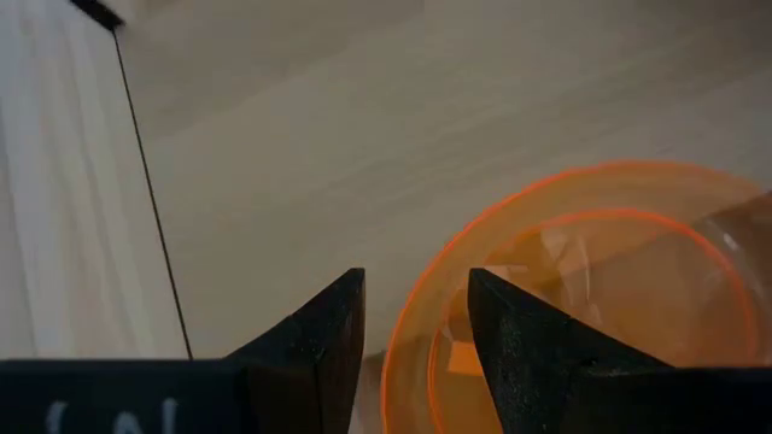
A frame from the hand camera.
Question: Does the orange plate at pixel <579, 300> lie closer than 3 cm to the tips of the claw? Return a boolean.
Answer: false

